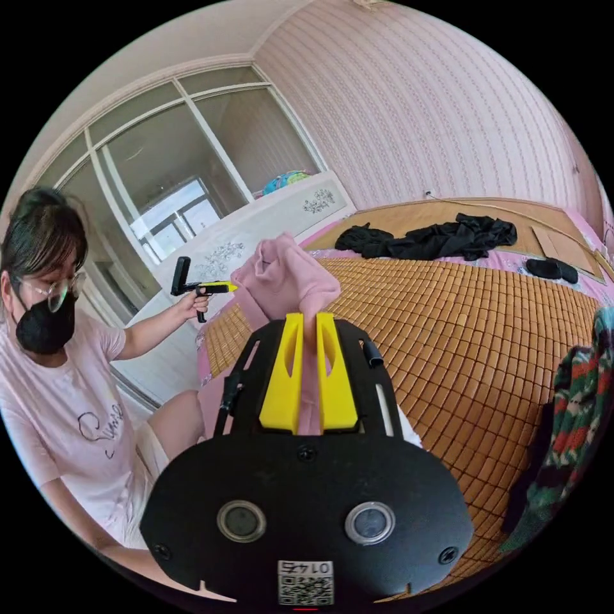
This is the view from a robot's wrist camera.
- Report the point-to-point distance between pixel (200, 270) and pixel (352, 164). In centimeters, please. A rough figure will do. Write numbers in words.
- one hundred sixty-three centimetres
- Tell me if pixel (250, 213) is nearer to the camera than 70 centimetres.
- no
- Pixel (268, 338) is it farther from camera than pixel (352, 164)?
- no
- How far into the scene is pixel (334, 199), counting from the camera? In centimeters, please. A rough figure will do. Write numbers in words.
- one hundred fifty-four centimetres
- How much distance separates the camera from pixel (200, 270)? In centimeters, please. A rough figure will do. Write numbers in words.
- one hundred fourteen centimetres
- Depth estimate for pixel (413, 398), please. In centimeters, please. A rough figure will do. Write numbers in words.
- twenty-nine centimetres
